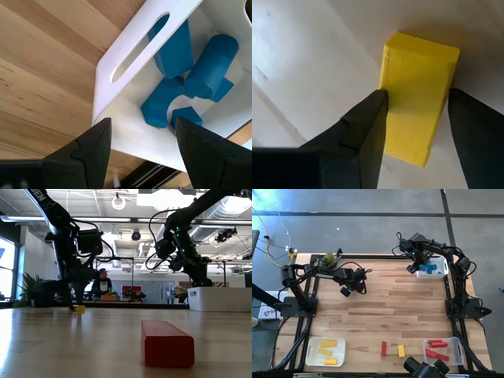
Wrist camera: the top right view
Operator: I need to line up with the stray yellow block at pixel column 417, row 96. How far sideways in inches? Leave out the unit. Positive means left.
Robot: 0.1
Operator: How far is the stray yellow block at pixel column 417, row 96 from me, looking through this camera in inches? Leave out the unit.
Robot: 4.0
